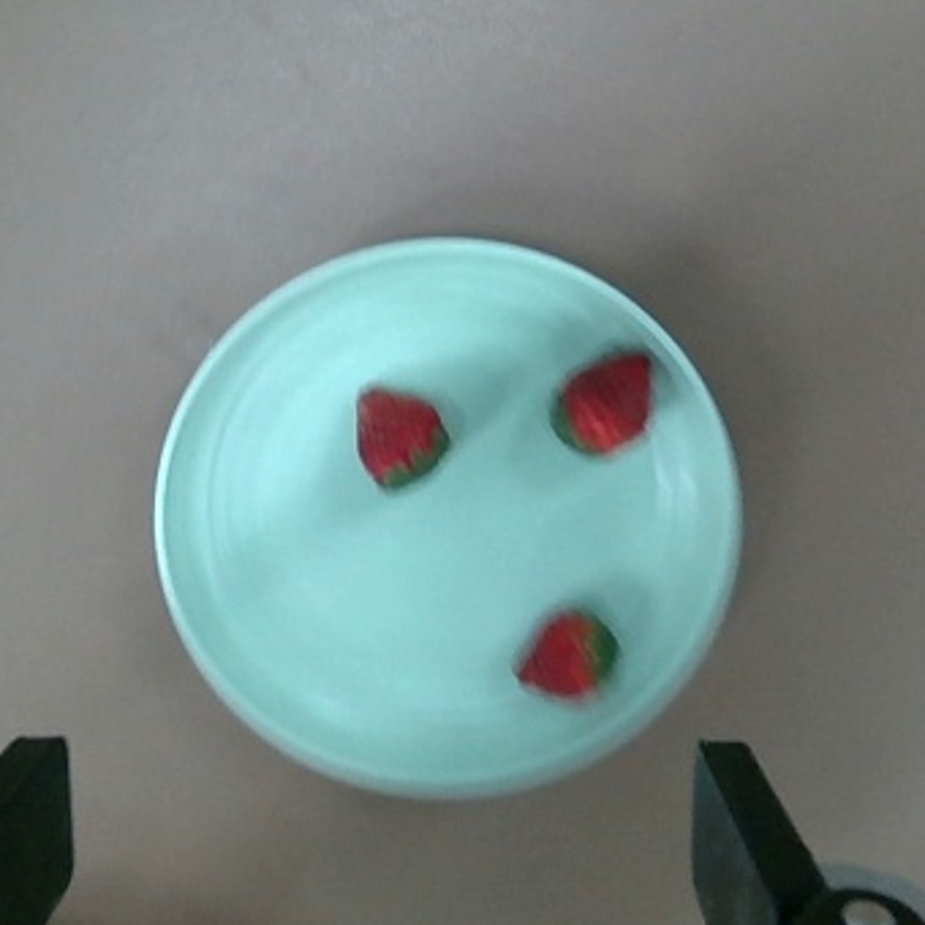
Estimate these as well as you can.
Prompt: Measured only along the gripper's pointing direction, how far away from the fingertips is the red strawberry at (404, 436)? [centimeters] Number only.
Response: 18.7

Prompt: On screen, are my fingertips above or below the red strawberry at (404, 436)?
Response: below

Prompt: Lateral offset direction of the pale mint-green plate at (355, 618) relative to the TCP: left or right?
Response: left

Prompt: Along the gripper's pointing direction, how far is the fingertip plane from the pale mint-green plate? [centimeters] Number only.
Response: 21.6

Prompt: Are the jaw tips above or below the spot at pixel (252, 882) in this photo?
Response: above

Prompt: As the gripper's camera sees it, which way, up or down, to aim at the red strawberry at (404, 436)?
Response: up

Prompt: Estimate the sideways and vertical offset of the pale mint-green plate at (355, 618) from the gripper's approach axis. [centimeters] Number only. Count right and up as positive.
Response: [-2.5, -4.9]

